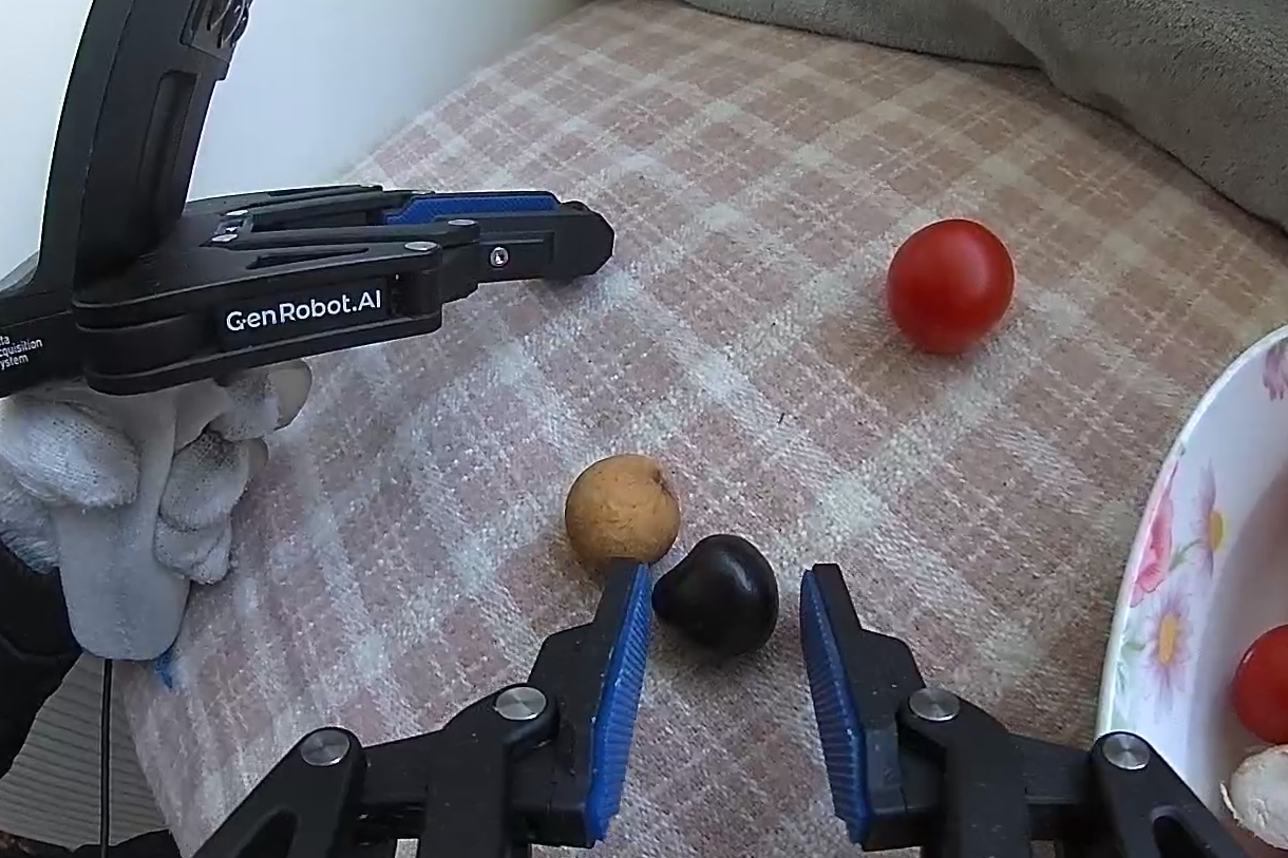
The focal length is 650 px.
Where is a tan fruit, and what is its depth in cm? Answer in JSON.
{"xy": [622, 510], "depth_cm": 12.9}
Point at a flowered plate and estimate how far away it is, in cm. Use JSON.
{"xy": [1179, 551], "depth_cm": 9.3}
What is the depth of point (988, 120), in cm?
19.9
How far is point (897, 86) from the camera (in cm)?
22.0
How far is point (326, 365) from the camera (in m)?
0.20
